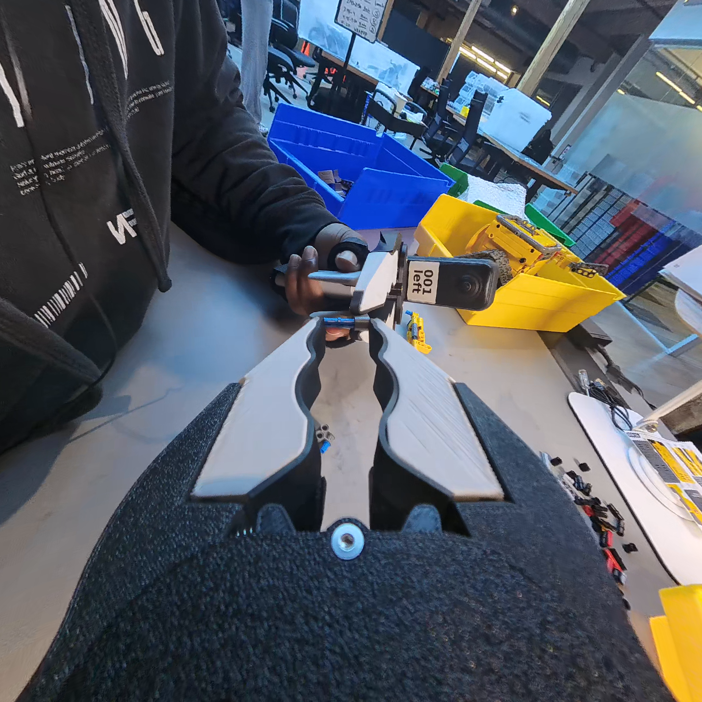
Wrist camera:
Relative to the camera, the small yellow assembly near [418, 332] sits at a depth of 35.2 centimeters.
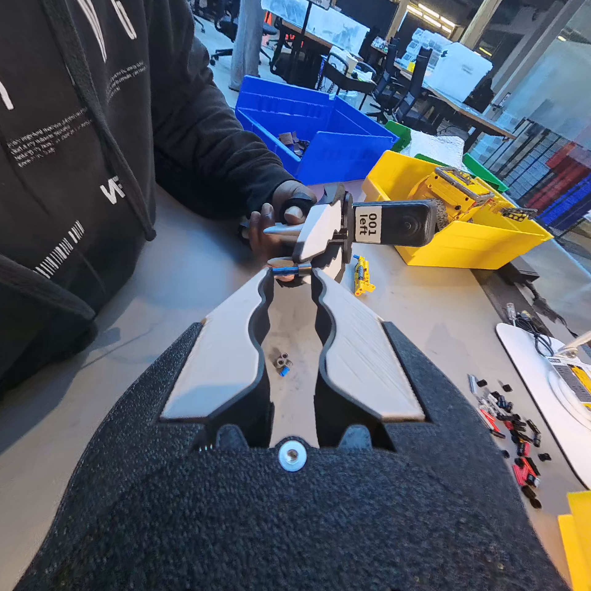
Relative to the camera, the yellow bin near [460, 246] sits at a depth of 41.2 centimeters.
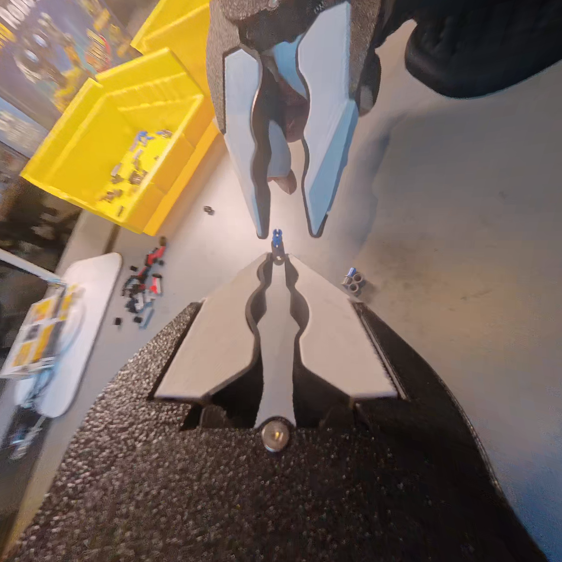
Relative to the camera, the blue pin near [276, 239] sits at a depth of 15.6 centimeters.
